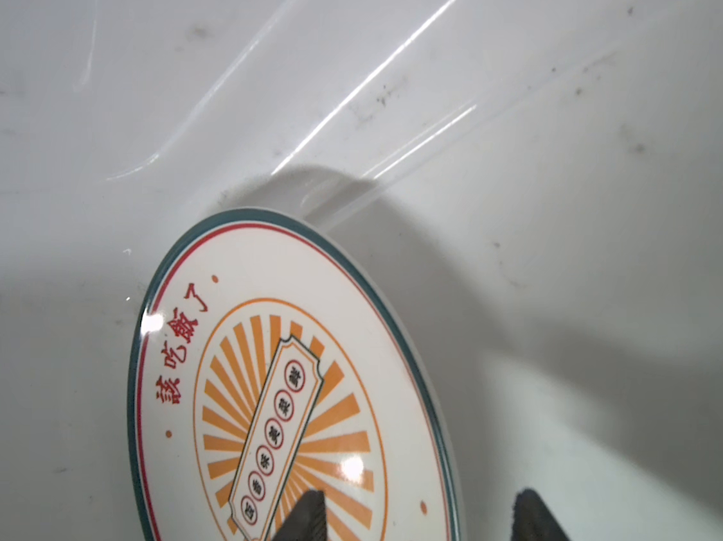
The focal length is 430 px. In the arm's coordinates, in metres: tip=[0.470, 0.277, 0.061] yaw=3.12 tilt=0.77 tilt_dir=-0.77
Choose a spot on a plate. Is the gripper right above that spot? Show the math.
Plate: pixel (281, 400)
Spot straight below the gripper: (489, 452)
Gap right in the picture ≈ -0.085 m
Gap up in the picture ≈ 0.002 m
Picture right, in the arm's axes = (cos(yaw), sin(yaw)) = (cos(3.12), sin(3.12)) = (-1.000, 0.022)
Picture up, in the arm's axes = (-sin(yaw), cos(yaw)) = (-0.022, -1.000)
Move = gap right × picture right + gap up × picture up = -0.085 × (-1.000, 0.022) + 0.002 × (-0.022, -1.000) = (0.085, -0.004) m
Target = tip + move = (0.470, 0.277) + (0.085, -0.004) = (0.555, 0.273) m
Distance to move = √(0.085² + (-0.004)²) = 0.085 m
Lined up (within 0.02 m)? 0.085 ≥ 0.02, so no
